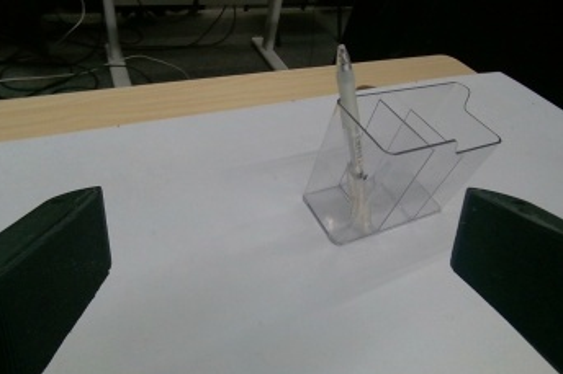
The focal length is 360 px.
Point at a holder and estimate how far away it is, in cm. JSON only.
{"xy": [401, 162], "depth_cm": 22.4}
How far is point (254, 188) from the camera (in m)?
0.319
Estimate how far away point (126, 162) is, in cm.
31.7
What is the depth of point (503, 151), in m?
0.417
